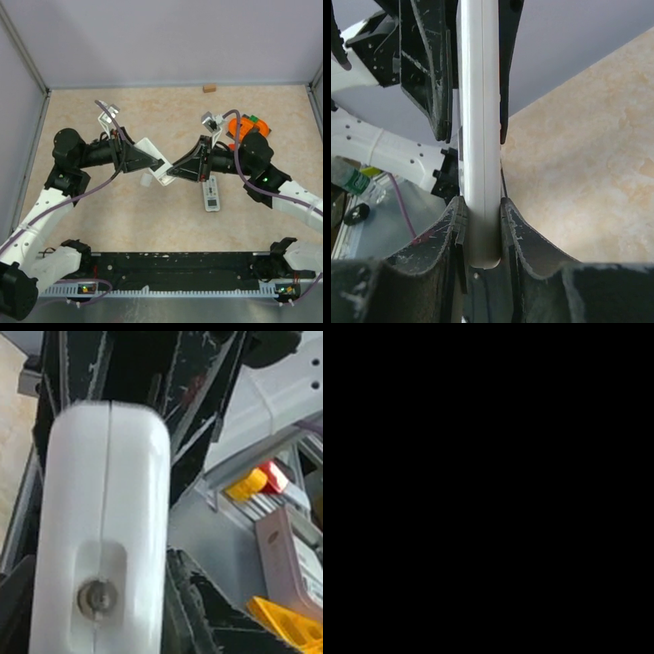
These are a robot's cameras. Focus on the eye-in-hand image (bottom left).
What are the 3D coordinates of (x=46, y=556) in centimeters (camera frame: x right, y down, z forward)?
(-1.6, 0.9, 9.0)

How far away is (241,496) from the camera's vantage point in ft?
3.349

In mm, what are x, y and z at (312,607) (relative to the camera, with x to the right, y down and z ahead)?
(205, 157, 930)

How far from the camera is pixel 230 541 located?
0.955 metres

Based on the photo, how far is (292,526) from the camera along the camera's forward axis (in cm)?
104.8

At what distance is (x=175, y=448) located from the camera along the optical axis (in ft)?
0.689

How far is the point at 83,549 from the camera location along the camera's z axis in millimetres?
90

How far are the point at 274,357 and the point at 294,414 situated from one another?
8.15 inches

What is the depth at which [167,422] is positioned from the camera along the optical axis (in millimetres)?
197

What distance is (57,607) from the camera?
0.088 metres

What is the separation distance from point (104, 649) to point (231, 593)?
0.808 meters

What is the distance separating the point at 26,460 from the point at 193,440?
1.609ft

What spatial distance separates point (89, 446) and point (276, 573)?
90.7cm

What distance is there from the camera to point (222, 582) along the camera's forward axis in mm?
875

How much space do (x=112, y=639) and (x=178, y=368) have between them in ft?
0.407

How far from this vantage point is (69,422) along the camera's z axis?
3.74 inches

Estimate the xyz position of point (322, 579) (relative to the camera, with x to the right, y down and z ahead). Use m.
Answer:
(0.241, 0.132, 1.031)
